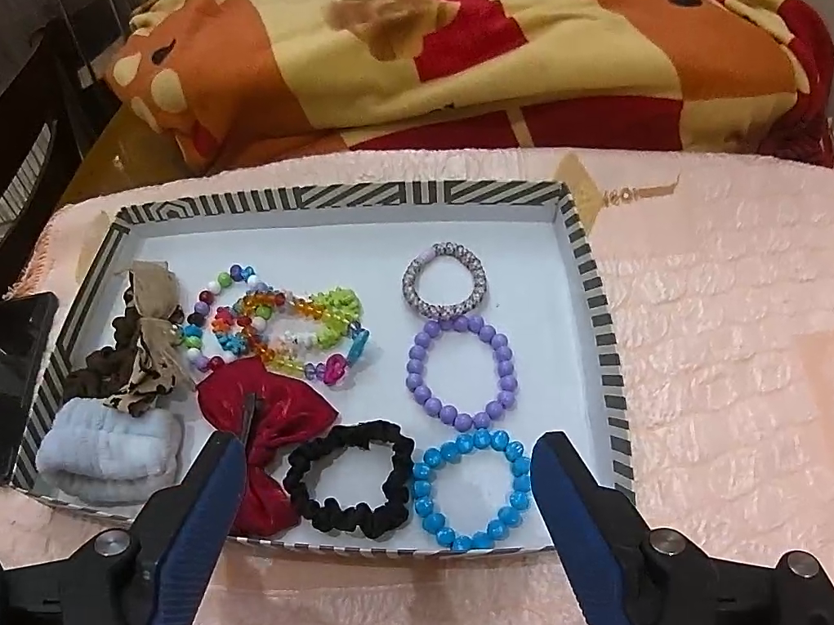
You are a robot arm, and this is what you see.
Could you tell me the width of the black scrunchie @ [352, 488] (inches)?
2.4 in.
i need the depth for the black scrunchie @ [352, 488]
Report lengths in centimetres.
24.2 cm.
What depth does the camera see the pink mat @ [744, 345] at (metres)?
0.262 m.
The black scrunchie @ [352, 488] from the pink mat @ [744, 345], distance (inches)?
10.1 in.
